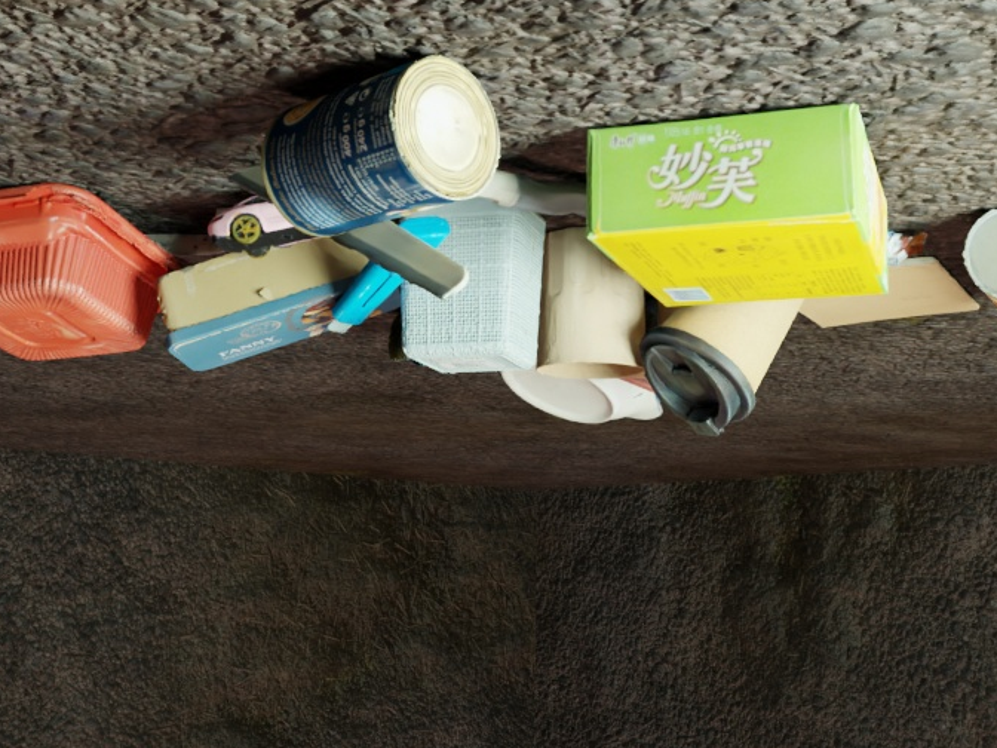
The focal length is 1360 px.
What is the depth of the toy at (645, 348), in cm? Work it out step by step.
Opposite edges: (651, 297), (643, 388)
Actual size ≈ 8.5 cm
Size in pixels = sqrt((651 - 643)^2 + (388 - 297)^2) = 91 px
Depth = focal length * actual size / size in pixels = 1360 * 8.5 / 91 = 127.0 cm
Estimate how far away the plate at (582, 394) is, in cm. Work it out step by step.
Opposite edges: (515, 394), (659, 401)
Actual size ≈ 12.9 cm
Size in pixels = sqrt((659 - 515)^2 + (401 - 394)^2) = 144 px
Depth = focal length * actual size / size in pixels = 1360 * 12.9 / 144 = 121.8 cm
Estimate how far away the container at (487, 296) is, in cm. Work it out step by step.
Opposite edges: (474, 199), (472, 373)
Actual size ≈ 12.3 cm
Size in pixels = sqrt((474 - 472)^2 + (373 - 199)^2) = 174 px
Depth = focal length * actual size / size in pixels = 1360 * 12.3 / 174 = 96.1 cm
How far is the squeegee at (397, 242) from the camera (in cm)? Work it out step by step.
Opposite edges: (240, 187), (583, 192)
Actual size ≈ 21.3 cm
Size in pixels = sqrt((583 - 240)^2 + (192 - 187)^2) = 343 px
Depth = focal length * actual size / size in pixels = 1360 * 21.3 / 343 = 84.5 cm
